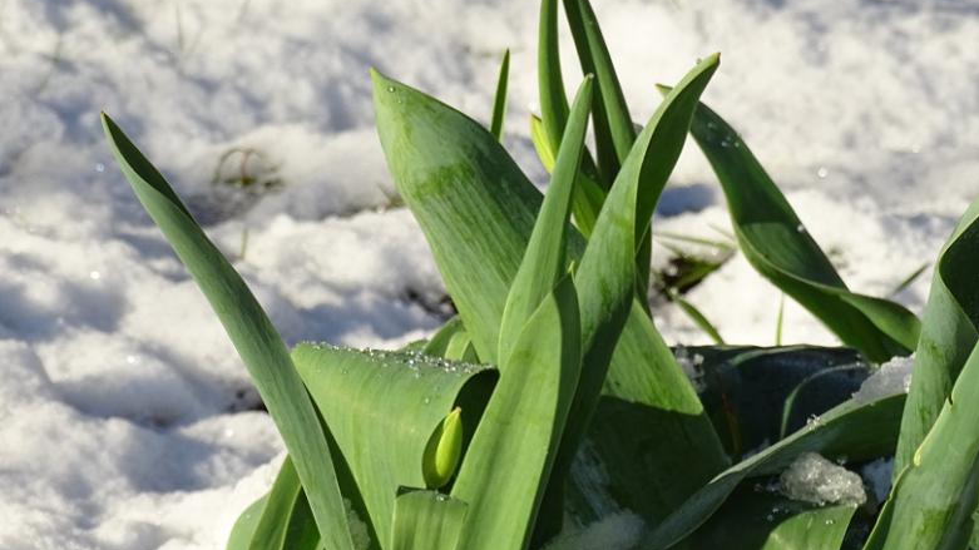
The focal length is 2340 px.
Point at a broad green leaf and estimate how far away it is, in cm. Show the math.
Position in the image: (480, 273)
Endpoints: (375, 74), (683, 499)
Apparent size = sqrt((683 - 375)^2 + (499 - 74)^2) = 525 px
Actual size ≈ 16.0 cm
Depth = focal length * actual size / apparent size = 2340 * 16.0 / 525 = 71.3 cm
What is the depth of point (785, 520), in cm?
67.8
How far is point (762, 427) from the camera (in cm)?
79.1
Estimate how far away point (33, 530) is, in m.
0.949
